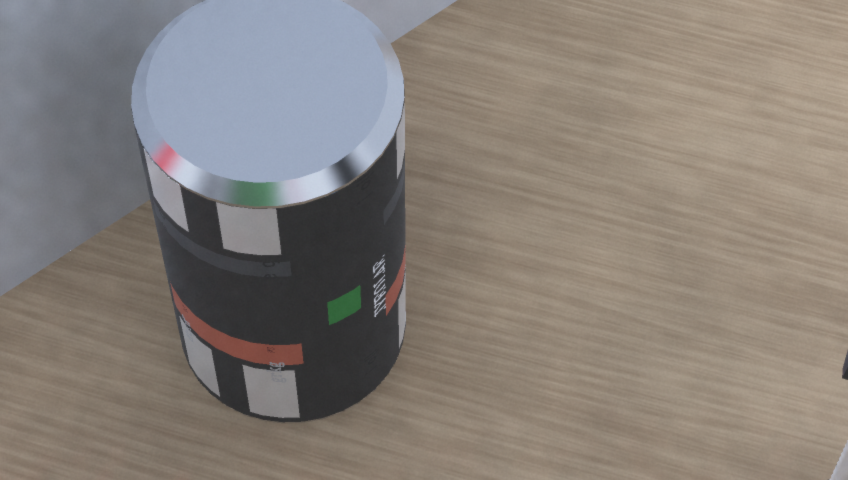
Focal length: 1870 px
the can seen at (x=278, y=200) z-depth (millimetres) = 435
measured distance the spot at (x=92, y=101) to the can seen at (x=278, y=200) (millimetres) = 108
the spot at (x=582, y=253) z-depth (millimetres) = 568
